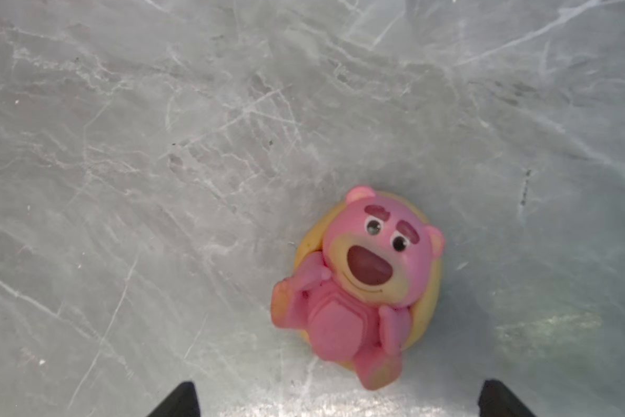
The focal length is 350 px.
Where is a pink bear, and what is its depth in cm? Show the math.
Position in the image: (353, 289)
Edge pixels: (319, 356), (419, 218)
Apparent size = √((419 − 319)² + (356 − 218)²) = 170 px
True size ≈ 5.1 cm
Distance = focal length × true size / apparent size = 350 × 5.1 / 170 = 10.5 cm
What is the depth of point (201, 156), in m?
0.161
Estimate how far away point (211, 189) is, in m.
0.159
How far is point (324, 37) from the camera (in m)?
0.153
